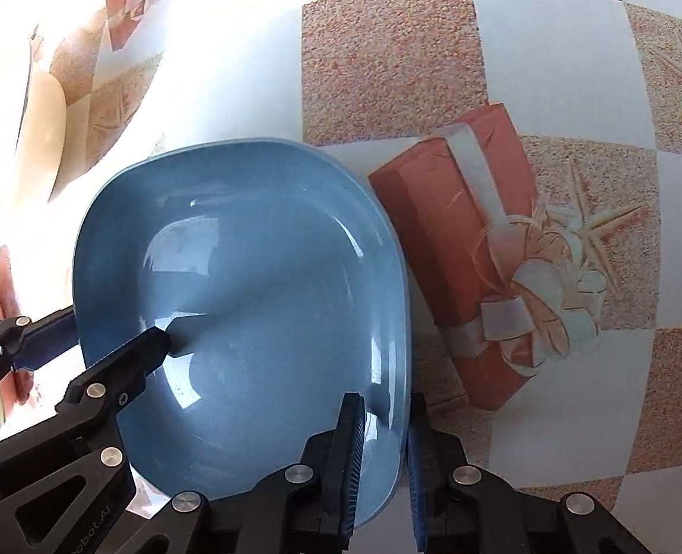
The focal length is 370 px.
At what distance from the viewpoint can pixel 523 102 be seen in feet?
0.374

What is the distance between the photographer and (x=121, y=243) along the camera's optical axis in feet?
0.475

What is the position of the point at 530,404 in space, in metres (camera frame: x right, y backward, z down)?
(0.077, -0.127, 0.052)

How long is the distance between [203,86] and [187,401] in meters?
0.150

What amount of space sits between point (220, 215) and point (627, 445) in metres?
0.206

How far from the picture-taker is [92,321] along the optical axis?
0.458ft

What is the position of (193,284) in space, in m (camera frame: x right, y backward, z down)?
(-0.064, -0.148, 0.002)

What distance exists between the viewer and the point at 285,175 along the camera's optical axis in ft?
0.403

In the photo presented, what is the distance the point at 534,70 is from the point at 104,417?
19.4 centimetres

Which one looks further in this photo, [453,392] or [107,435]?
[453,392]

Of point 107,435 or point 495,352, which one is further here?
point 495,352

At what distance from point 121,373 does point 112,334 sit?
42 mm

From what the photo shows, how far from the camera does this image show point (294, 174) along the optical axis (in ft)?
0.398

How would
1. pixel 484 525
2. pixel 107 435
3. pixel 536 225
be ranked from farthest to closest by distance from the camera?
1. pixel 536 225
2. pixel 107 435
3. pixel 484 525

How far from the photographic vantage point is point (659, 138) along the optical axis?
0.097 meters

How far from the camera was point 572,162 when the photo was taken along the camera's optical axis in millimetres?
111

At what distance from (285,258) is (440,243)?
0.190 ft

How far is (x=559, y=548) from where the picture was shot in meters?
0.048

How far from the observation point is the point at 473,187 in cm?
12.4

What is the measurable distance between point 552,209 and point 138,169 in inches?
6.31

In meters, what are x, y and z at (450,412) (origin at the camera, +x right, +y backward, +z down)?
(0.045, -0.137, 0.056)

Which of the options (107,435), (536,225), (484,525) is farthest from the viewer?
(536,225)
